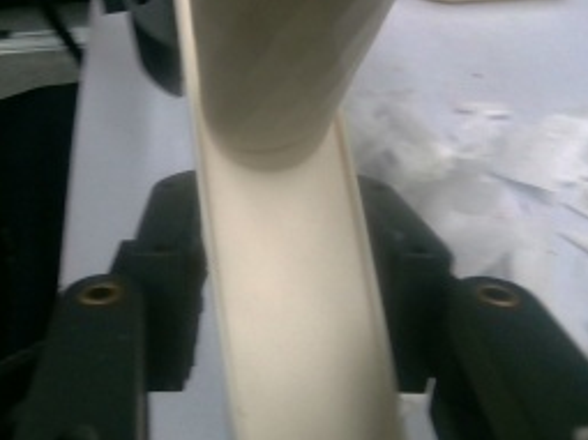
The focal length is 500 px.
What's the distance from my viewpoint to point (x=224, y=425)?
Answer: around 7.0in
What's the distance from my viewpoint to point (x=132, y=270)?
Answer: around 3.0in
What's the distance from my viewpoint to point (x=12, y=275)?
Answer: around 10.1in
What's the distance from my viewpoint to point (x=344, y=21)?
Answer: around 2.7in
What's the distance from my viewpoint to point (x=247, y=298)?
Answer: around 3.3in
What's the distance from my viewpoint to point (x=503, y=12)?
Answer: around 12.8in
